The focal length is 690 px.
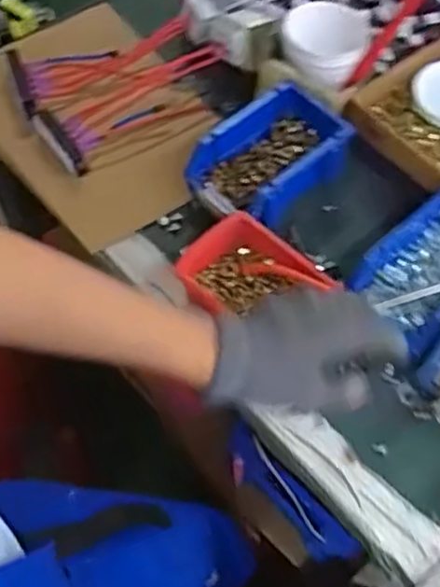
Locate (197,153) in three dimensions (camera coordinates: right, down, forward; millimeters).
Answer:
(-22, -144, 731)

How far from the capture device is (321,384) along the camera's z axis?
1.583 feet

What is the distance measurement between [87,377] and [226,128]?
473 millimetres

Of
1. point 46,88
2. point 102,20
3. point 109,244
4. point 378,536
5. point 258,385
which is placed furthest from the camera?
point 102,20

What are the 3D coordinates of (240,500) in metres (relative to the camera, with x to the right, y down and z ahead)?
(0.031, 0.300, 0.976)

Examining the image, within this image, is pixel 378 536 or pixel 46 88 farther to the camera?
pixel 46 88

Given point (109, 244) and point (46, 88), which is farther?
point (46, 88)

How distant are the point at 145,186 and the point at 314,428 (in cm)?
33.3

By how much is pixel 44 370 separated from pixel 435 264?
0.607 m

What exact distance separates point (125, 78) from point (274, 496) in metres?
0.544

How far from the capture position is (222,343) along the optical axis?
45.8 cm

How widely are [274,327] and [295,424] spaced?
0.192m

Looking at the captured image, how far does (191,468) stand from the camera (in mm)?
1049

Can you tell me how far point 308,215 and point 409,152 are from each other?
12.8cm

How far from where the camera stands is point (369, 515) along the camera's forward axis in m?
0.599

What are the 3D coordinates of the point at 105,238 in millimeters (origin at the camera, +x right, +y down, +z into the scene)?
(-119, -57, 749)

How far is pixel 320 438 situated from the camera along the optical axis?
627 mm

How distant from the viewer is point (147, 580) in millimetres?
506

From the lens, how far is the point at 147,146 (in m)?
0.810

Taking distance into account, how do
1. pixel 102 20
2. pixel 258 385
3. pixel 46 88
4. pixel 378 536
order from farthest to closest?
pixel 102 20
pixel 46 88
pixel 378 536
pixel 258 385

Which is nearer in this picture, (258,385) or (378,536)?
(258,385)

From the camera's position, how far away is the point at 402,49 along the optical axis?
0.889 metres

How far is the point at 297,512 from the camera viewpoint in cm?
82.9
